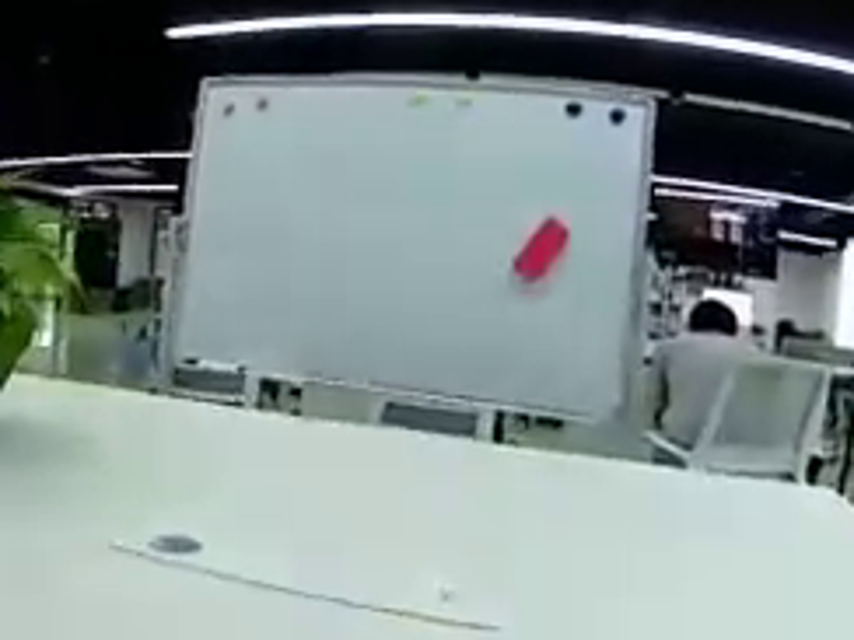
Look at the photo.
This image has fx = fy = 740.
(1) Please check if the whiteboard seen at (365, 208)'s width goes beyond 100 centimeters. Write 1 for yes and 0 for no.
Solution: 0
